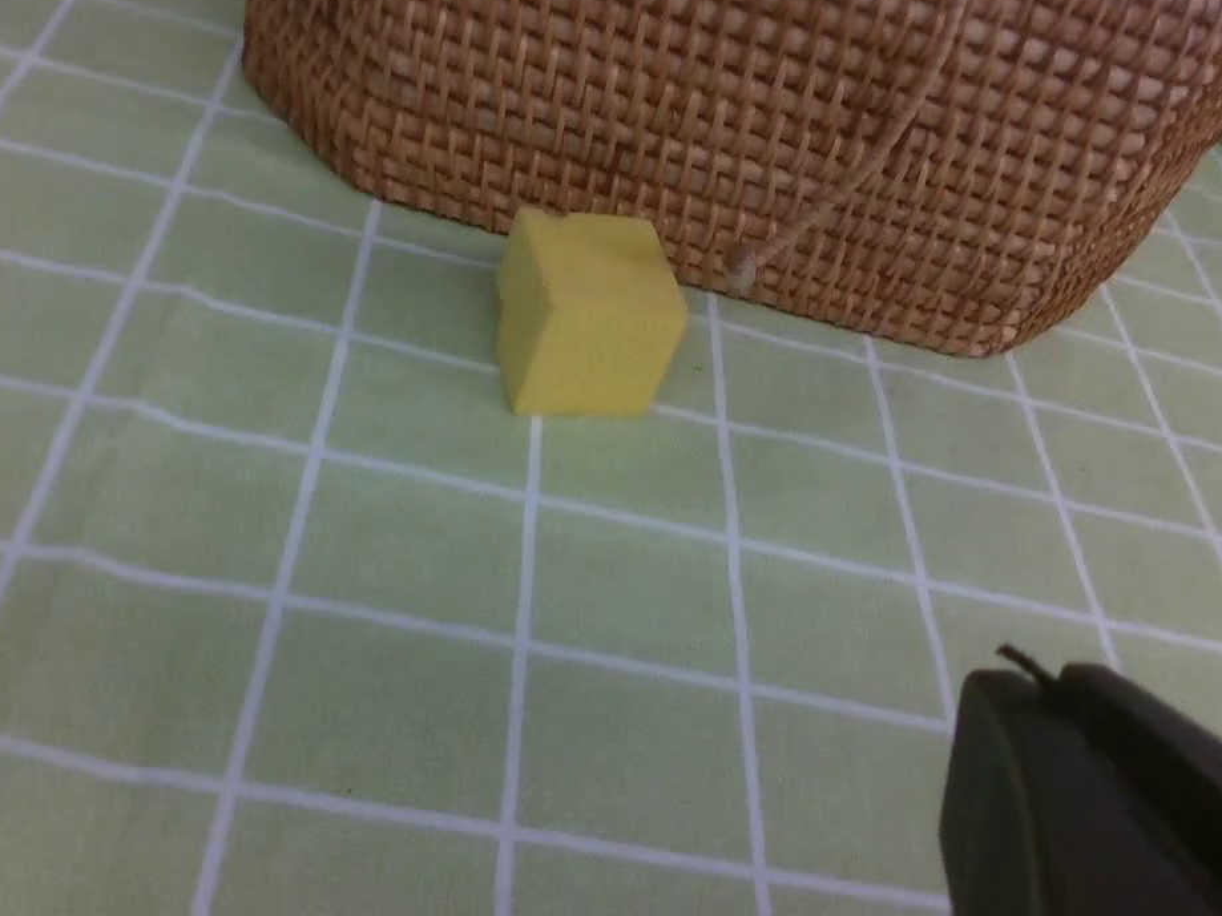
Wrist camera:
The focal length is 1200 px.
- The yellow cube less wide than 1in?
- No
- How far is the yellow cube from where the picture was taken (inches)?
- The yellow cube sits about 10.4in away.
